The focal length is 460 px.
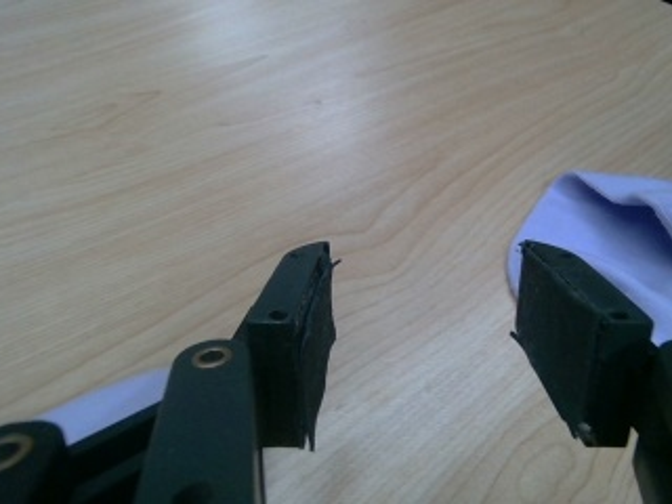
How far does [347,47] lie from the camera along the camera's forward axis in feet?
1.007

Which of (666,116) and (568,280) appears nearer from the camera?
(568,280)

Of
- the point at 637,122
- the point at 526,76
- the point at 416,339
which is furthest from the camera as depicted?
the point at 526,76

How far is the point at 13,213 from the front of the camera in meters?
0.224

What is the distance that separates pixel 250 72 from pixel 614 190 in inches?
8.66

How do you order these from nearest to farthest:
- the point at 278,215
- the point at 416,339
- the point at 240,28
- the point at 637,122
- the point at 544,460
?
the point at 544,460
the point at 416,339
the point at 278,215
the point at 637,122
the point at 240,28

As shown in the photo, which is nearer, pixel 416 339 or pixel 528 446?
pixel 528 446

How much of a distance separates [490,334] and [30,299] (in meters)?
0.185

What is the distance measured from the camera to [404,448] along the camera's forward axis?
5.97 inches

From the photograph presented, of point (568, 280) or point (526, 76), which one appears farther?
point (526, 76)

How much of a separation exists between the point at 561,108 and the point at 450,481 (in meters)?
0.223

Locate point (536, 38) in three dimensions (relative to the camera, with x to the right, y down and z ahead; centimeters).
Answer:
(14.3, -15.2, 31.1)

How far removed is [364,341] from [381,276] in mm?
31

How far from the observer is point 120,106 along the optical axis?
273 millimetres

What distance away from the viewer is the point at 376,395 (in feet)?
0.535

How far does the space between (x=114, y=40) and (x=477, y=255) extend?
0.280m

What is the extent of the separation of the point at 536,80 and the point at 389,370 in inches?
8.58

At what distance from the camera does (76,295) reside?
0.195 m

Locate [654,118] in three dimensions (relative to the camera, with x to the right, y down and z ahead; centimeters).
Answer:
(19.0, -8.0, 25.4)

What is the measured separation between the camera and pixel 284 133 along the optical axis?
25.4 cm

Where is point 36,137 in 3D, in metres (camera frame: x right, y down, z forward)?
(-0.158, -0.061, 0.257)

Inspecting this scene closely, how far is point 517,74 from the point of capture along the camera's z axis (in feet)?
0.932

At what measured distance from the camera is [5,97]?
28.0 centimetres
